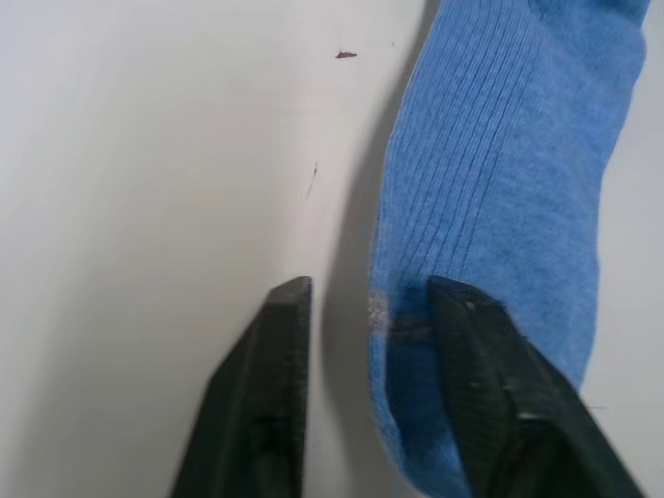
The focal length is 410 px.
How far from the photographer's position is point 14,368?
86mm

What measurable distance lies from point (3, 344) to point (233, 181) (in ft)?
0.21

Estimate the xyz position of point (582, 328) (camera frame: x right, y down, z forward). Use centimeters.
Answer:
(6.6, 2.1, 10.7)

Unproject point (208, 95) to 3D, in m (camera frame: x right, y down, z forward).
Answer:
(-0.037, -0.045, 0.120)

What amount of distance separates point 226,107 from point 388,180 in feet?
0.18

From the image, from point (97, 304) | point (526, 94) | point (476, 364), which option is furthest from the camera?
point (526, 94)

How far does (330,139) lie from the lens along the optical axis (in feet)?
0.40

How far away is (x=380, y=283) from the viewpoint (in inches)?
3.59

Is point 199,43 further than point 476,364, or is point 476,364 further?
point 199,43

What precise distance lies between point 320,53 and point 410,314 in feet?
0.30

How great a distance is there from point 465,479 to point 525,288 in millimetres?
53

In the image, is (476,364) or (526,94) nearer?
(476,364)

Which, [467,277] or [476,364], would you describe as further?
[467,277]

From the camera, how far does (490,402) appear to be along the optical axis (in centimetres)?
6.4

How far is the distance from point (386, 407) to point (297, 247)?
4.6 centimetres

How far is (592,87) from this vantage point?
0.14 m

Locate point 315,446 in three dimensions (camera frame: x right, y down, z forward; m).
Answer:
(-0.004, 0.044, 0.090)

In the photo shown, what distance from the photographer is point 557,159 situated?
0.390 ft

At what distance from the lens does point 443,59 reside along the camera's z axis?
12.2 cm

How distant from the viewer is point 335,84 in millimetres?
130

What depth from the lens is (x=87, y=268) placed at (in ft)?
0.32

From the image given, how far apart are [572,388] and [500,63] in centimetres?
10.0

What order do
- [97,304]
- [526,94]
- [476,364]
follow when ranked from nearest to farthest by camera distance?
[476,364]
[97,304]
[526,94]
